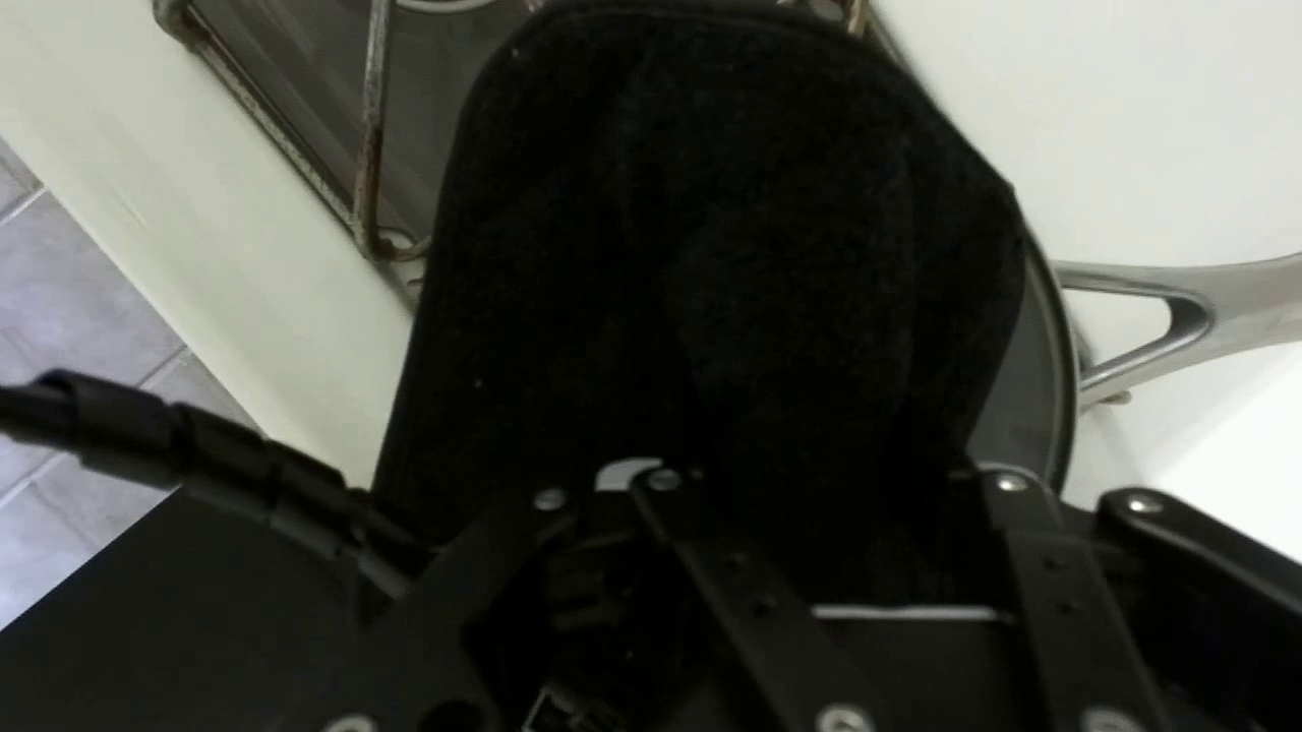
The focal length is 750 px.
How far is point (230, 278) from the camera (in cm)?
28.5
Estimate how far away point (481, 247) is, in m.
0.141
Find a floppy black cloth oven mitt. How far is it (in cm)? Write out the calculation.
Position in the image: (720, 298)
Endpoints: (435, 233), (1000, 362)
Apparent span = sqrt((1000 - 435)^2 + (362 - 233)^2) = 580 px
True span: about 11.8 cm
Depth = focal length * true span / apparent span = 750 * 11.8 / 580 = 15.3 cm
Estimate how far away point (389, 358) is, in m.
0.300
